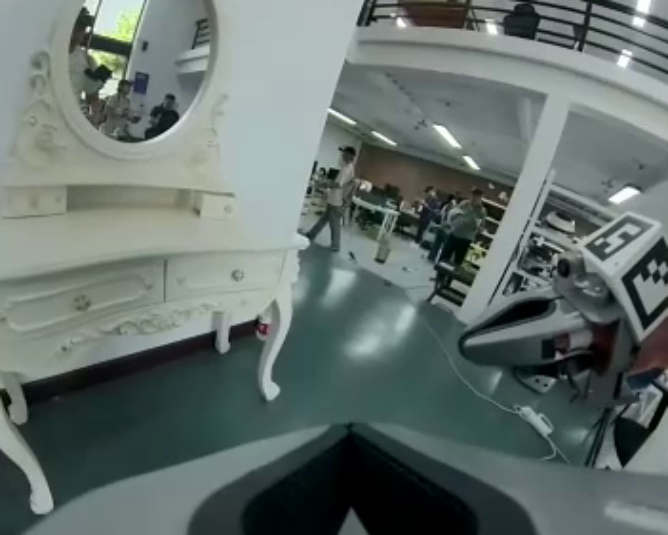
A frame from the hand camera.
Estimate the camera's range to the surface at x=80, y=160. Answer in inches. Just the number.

26.5

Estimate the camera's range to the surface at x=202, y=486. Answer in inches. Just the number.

2.3

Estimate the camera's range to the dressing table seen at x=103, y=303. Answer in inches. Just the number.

21.3

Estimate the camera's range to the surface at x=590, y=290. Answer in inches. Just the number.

7.3

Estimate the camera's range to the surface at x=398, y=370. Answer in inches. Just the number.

76.9

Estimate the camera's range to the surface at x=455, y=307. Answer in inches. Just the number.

145.0

